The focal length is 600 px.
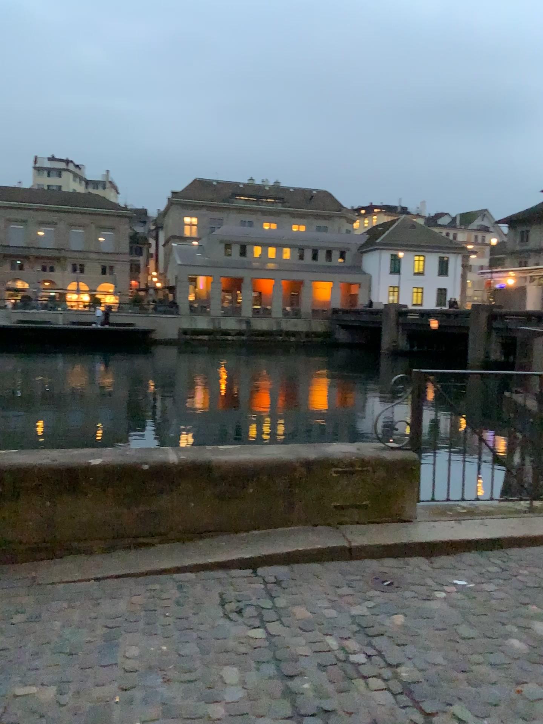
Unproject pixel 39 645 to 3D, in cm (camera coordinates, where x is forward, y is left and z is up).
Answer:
(259, 100, -126)

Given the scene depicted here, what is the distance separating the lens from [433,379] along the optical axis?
4.34m

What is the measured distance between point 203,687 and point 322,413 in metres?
2.21

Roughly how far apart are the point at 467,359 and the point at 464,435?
554 millimetres

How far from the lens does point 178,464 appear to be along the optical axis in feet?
12.6

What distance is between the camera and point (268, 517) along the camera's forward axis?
3.92 meters

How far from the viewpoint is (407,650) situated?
258 cm

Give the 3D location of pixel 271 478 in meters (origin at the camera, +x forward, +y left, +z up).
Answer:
(3.94, -0.01, -0.82)

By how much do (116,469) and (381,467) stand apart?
1.79 meters

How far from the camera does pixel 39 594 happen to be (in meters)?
3.12

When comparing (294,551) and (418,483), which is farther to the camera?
(418,483)

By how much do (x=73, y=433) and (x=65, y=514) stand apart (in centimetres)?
53

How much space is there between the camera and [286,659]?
8.23 feet

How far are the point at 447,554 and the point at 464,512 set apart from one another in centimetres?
59

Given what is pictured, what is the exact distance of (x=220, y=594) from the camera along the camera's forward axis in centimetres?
314

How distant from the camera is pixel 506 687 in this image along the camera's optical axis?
2330mm

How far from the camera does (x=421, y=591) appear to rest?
10.5 ft

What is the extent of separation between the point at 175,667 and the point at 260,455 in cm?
173

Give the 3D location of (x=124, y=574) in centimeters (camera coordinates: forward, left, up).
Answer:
(338, 82, -124)
